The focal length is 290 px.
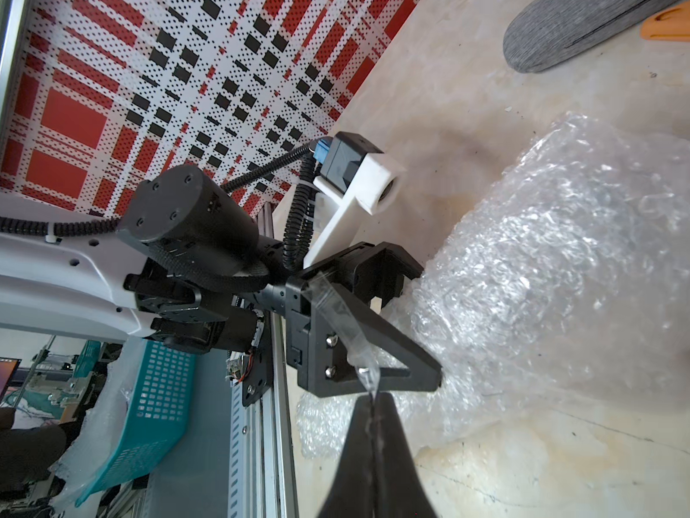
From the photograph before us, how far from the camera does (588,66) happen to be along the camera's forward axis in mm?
212

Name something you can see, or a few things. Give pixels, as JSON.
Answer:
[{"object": "clear strip", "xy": [337, 311]}]

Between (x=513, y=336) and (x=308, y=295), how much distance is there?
11.5cm

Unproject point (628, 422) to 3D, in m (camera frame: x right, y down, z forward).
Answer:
(0.148, 0.079, 0.138)

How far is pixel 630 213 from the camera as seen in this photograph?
0.321ft

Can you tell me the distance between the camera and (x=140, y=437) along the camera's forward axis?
52.6 cm

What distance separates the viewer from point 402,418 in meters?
0.18

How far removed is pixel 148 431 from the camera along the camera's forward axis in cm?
53.9

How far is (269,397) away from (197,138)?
1.549 ft

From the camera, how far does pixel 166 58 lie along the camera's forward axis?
50.1cm

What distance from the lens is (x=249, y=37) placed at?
1.656 ft

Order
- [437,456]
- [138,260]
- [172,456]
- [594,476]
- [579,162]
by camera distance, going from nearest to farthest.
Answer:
[579,162] → [594,476] → [437,456] → [138,260] → [172,456]

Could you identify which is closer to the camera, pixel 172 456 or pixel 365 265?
pixel 365 265

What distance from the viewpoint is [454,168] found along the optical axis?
28.5cm

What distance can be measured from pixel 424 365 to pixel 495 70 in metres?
0.29

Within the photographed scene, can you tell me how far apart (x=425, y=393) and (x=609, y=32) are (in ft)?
0.90

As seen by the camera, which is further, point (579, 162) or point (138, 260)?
point (138, 260)

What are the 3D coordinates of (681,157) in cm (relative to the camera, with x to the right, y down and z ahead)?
(12.4, -3.5, 9.5)
